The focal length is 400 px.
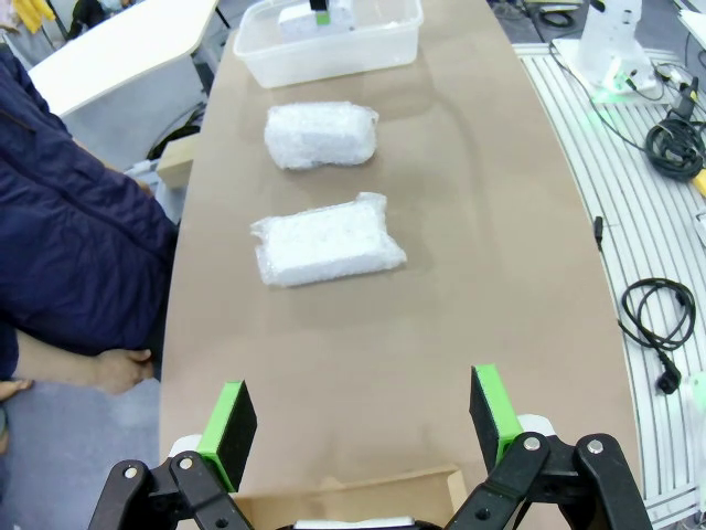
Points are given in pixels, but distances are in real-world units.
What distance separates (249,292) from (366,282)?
0.514ft

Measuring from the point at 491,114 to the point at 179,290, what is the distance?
1.784 feet

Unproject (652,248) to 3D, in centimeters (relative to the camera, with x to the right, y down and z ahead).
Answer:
(52.3, -4.0, 57.6)

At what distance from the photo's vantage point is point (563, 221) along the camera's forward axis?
487 millimetres

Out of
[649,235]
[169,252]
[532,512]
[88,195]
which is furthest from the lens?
[169,252]

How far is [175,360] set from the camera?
0.50m

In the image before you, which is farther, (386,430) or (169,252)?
(169,252)

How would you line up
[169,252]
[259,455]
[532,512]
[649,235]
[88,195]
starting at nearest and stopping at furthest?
[532,512] < [259,455] < [88,195] < [649,235] < [169,252]

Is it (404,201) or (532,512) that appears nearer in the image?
(532,512)

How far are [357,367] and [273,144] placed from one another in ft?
1.05

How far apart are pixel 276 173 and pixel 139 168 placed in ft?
5.15

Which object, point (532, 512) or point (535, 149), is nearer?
point (532, 512)

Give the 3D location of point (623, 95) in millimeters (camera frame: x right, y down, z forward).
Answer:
(601, -397, 702)

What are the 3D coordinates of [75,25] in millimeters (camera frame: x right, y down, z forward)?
(-2798, -2434, 2708)

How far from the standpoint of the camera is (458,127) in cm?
57.4

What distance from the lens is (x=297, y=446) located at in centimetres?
43.1

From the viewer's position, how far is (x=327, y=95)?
648mm

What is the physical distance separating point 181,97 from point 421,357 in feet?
7.96

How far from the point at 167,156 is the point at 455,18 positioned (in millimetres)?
1414

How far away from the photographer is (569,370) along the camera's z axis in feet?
1.35

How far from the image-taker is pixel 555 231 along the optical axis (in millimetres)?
483

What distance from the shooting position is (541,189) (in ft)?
1.68

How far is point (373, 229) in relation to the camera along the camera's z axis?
466 millimetres
